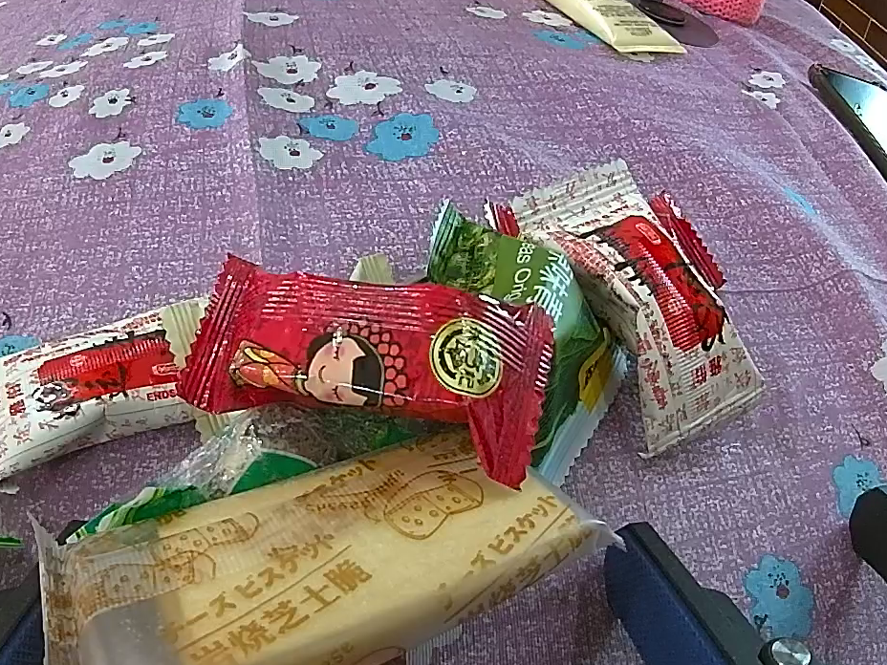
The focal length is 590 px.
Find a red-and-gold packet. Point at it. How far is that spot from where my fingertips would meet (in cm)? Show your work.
Where the fingertips would meet: pixel (359, 508), depth: about 13.1 cm
Red-and-gold packet: pixel (415, 350), depth: about 9.8 cm
Ahead = object depth - fingertip depth = 9.8 - 13.1 = -3.3 cm
Right of the fingertips: about 0.9 cm
Down from the fingertips: about -3.6 cm
Total distance = sqrt(ahead^2 + right^2 + down^2) = sqrt((-3.3)^2 + 0.9^2 + (-3.6)^2) = 5.0 cm
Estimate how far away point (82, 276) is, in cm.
16.0
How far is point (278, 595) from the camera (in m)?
0.078
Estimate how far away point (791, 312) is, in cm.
15.4
